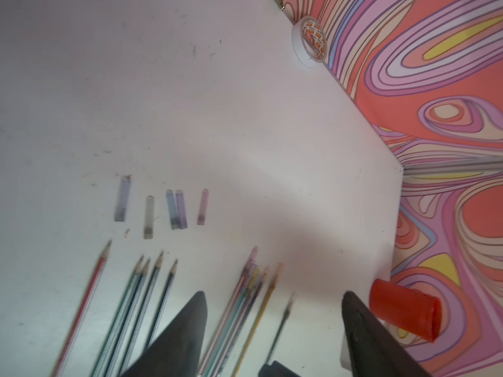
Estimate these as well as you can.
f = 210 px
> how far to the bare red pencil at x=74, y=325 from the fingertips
That's about 0.268 m.
